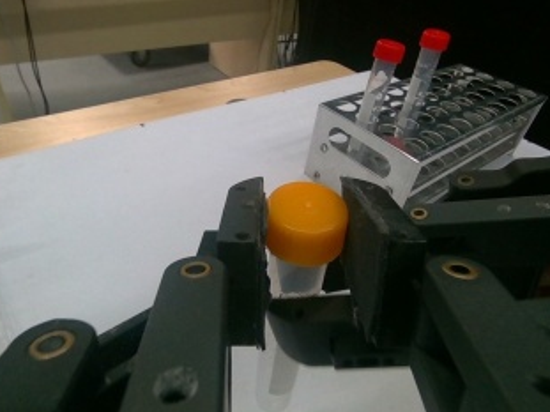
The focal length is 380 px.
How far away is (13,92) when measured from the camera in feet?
5.409

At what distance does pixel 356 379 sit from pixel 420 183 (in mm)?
154

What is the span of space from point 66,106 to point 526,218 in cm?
192.3

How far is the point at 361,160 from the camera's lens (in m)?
0.321

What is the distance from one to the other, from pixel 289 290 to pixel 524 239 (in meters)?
0.073

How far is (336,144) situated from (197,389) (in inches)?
12.12

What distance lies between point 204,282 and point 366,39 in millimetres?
1436

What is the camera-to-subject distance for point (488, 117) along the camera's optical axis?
0.348m

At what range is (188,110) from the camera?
0.481 meters

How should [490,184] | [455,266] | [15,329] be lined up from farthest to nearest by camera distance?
[15,329], [490,184], [455,266]

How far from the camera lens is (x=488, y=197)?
0.131 m

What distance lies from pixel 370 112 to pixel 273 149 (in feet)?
0.401

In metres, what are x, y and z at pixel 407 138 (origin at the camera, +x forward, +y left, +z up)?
(0.300, -0.102, 0.052)

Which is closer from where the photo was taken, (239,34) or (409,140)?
(409,140)

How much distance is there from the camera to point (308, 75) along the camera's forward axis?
0.621 m

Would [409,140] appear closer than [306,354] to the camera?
No

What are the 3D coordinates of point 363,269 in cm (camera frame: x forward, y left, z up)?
(9.1, -2.1, -1.5)

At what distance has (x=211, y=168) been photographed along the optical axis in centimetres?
35.9

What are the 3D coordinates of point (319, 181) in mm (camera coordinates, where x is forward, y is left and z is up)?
(362, -41, 23)

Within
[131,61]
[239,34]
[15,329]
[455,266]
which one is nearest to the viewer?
[455,266]

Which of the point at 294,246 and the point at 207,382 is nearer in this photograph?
the point at 207,382

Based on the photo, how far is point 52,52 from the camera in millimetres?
1296

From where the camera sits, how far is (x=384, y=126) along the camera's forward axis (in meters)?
0.312
